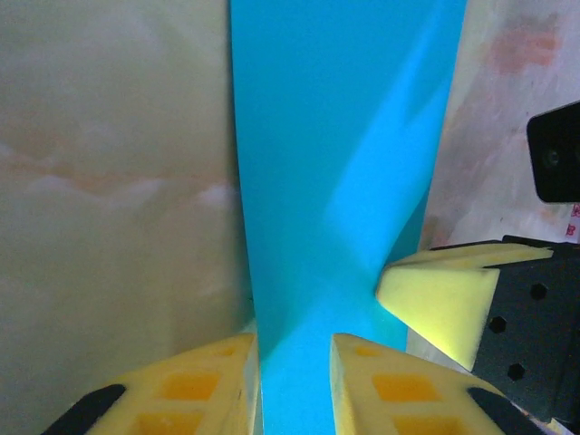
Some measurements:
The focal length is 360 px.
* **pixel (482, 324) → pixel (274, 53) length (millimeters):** 107
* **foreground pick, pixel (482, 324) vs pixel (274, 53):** pixel (274, 53)
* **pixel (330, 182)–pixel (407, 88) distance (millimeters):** 47
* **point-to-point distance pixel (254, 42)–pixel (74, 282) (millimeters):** 60
